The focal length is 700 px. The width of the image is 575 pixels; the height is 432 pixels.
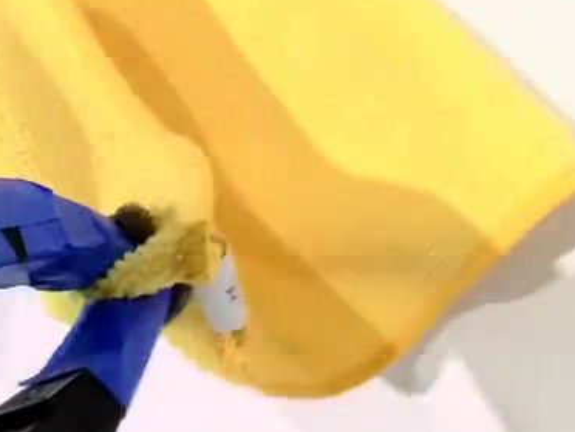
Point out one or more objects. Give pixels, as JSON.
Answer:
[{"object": "towel", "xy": [306, 98]}, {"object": "small white label", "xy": [217, 296]}]

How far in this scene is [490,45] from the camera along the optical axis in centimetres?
18.2

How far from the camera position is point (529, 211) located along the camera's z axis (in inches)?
6.52

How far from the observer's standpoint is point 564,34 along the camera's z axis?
0.560 feet

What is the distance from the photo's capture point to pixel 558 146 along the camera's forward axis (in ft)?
0.544

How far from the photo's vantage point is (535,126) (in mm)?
168

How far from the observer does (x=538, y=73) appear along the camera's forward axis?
0.578 ft
